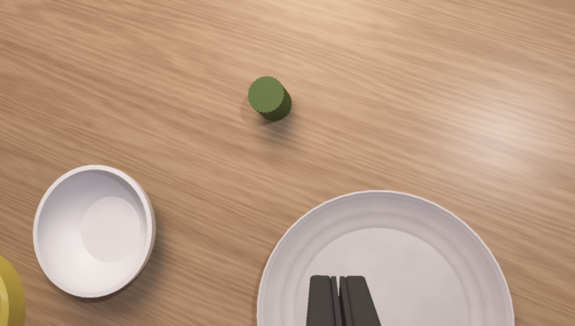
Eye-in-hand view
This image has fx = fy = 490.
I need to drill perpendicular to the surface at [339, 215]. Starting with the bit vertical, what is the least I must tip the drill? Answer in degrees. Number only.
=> 28
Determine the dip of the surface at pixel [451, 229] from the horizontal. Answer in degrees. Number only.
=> 30
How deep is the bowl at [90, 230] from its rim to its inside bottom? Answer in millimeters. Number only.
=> 24
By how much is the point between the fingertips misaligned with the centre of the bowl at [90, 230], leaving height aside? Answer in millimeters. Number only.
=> 187
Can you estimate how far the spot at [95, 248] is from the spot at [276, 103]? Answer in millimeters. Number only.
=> 175
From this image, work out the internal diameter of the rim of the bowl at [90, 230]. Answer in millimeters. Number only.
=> 84
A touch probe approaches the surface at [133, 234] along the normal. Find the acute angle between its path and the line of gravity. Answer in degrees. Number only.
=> 0
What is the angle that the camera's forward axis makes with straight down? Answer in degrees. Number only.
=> 13
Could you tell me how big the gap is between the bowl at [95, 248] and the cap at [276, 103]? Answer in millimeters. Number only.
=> 95
